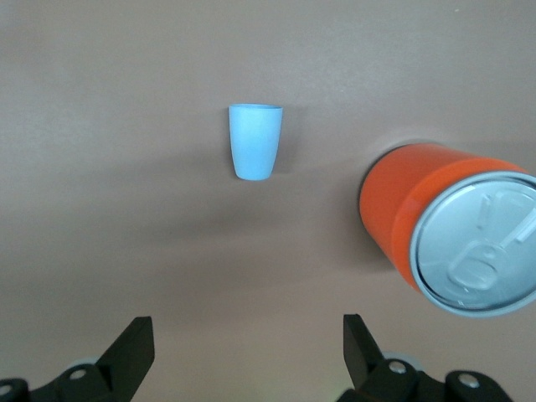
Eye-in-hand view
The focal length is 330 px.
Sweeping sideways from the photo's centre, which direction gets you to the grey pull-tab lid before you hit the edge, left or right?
Right
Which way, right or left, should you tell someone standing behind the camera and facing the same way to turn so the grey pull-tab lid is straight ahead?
Right
